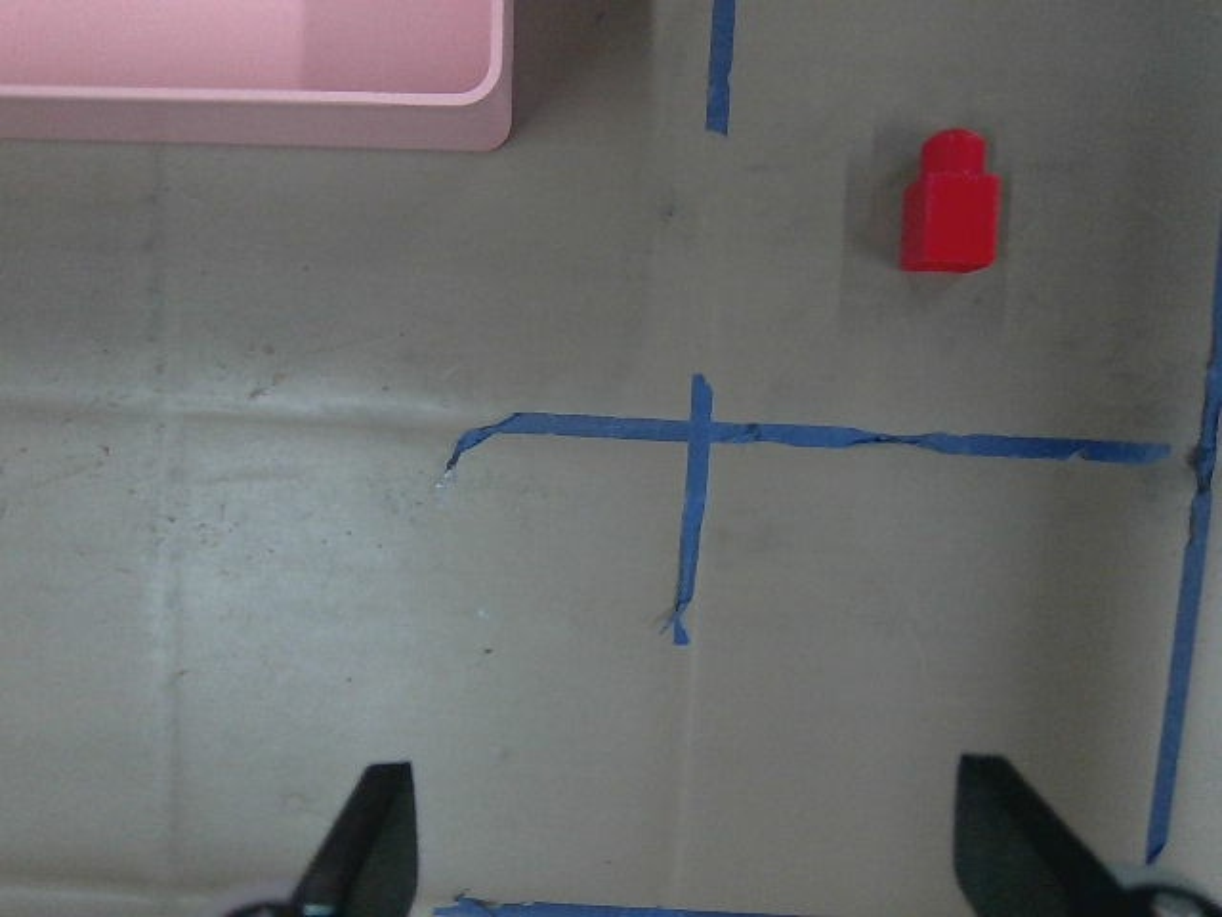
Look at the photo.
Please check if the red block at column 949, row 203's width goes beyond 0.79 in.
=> yes
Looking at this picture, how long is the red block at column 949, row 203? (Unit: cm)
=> Estimated 6.2 cm.
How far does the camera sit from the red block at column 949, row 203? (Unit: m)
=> I'd say 0.372 m.
